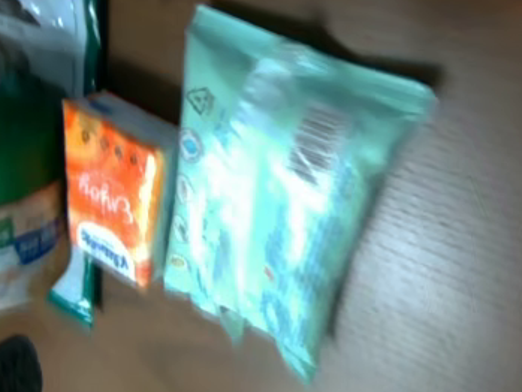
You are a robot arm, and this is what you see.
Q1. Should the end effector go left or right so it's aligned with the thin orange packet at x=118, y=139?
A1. Left!

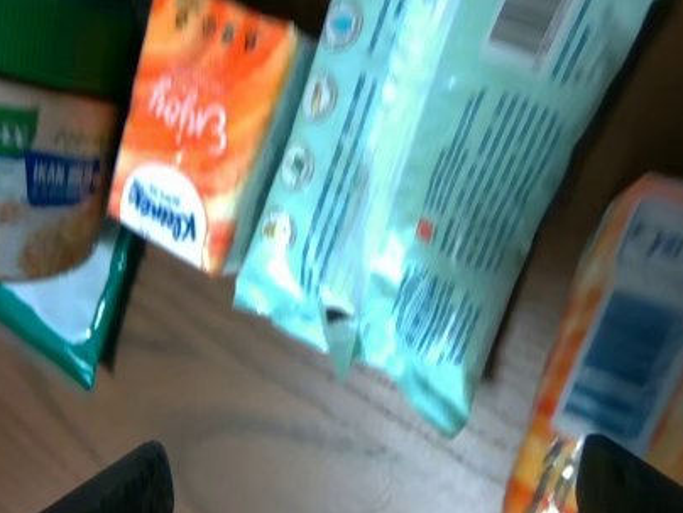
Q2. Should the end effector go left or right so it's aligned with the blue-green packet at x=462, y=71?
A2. Right!

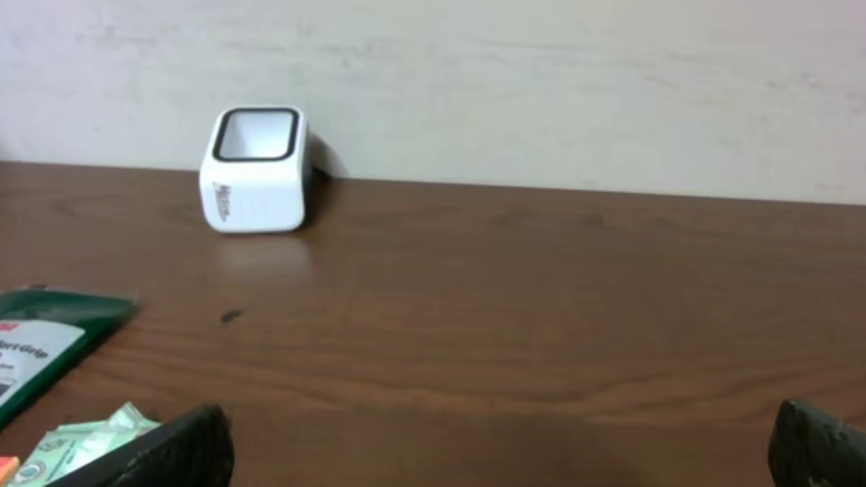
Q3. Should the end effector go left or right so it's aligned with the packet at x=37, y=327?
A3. Left!

